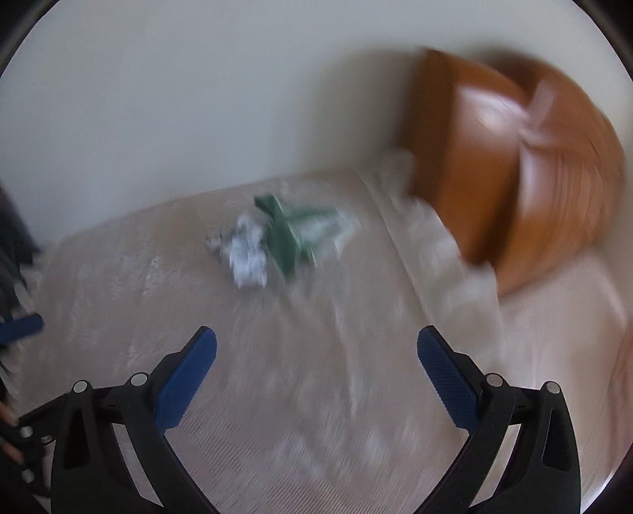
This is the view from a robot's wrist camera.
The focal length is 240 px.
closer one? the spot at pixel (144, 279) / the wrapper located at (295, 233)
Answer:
wrapper located at (295, 233)
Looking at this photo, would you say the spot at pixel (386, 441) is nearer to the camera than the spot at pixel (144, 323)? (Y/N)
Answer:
Y.
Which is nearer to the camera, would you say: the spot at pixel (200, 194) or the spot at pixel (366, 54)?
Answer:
spot at pixel (366, 54)
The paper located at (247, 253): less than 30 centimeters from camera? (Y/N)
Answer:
Y.
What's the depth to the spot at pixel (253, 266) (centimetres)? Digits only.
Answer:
18.6
